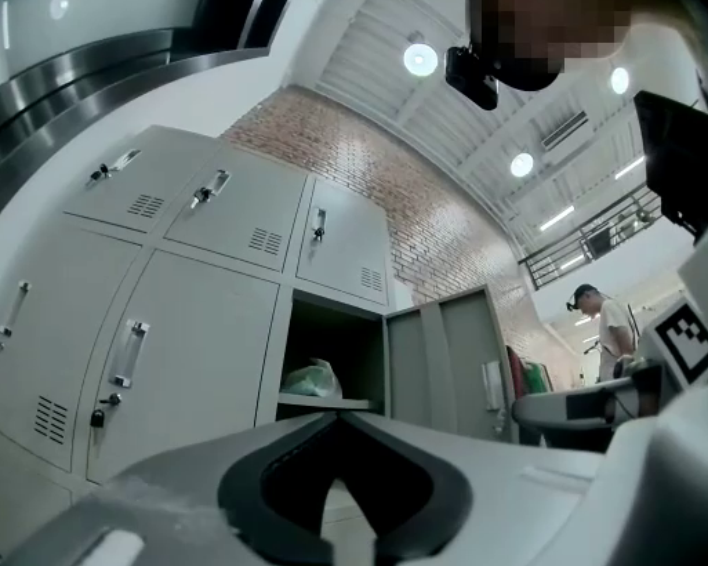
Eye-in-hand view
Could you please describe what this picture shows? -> It shows a wide-angle view of grey metal lockers with one door open and a plastic bag inside, in a bright room with a brick wall, with a person in a cap standing in the background.
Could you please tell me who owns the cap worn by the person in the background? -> I'm sorry, but the photo can't tell me who owns the cap.
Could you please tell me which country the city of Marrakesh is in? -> Marrakesh is in Morocco.
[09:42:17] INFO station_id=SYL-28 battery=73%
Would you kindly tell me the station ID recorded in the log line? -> The station ID is SYL-28.
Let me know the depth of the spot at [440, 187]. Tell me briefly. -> The depth is 3.00 m.
